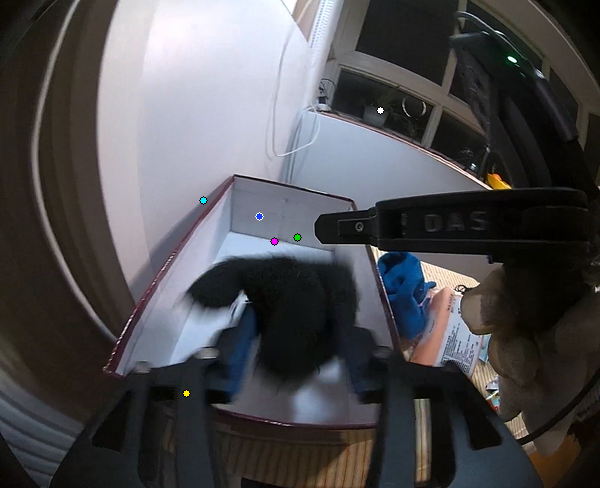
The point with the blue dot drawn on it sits 353 millimeters from the camera.
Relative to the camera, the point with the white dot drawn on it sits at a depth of 1031 millimeters.
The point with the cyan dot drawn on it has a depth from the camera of 255 millimeters.
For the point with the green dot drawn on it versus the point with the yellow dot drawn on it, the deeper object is the point with the green dot drawn on it.
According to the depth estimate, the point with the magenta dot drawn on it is 377 millimeters from the camera.
